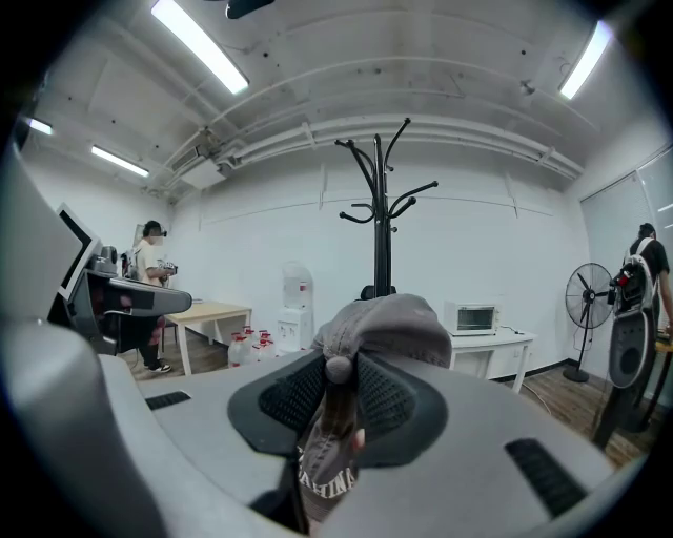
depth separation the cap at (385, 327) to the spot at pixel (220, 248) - 2.26 metres
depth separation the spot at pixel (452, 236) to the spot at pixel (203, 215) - 1.05 metres
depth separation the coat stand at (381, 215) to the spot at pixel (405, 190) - 1.23 metres
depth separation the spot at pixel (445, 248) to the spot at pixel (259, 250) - 0.57 metres
